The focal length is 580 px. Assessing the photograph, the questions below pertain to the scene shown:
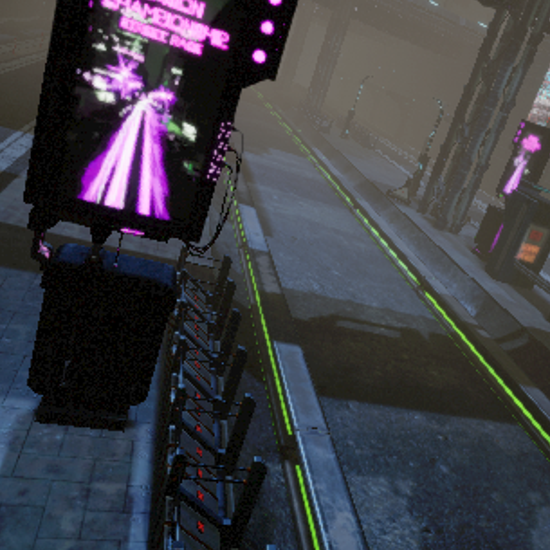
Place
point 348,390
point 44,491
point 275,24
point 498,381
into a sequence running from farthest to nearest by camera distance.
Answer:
point 498,381, point 348,390, point 44,491, point 275,24

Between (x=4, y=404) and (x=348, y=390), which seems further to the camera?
(x=348, y=390)

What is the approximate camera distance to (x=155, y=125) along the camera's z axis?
6.89m

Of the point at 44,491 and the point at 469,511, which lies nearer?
the point at 44,491

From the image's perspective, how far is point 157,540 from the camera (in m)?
6.29

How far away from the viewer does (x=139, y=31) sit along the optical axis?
6.48 metres

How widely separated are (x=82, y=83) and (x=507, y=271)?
1870 cm

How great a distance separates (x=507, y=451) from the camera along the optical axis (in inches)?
490

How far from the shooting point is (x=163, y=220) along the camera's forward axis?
7.31m

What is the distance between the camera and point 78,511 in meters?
6.91

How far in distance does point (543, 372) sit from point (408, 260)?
756 cm

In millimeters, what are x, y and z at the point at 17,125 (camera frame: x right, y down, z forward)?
(-8423, -5052, 21100)

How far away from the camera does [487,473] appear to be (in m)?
11.5

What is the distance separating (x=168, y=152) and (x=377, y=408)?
8.01m

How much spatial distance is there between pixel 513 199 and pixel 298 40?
2455 inches

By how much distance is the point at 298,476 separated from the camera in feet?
31.7

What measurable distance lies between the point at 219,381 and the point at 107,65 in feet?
17.5

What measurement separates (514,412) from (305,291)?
23.3 ft

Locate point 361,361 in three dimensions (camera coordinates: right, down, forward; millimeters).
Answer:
(2293, 2204, 14569)

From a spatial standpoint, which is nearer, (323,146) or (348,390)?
(348,390)

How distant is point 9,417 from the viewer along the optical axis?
8.03 meters

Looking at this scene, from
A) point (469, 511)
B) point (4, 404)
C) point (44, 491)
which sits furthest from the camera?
point (469, 511)

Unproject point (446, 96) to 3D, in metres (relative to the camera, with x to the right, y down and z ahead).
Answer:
(18.49, -19.07, 59.33)
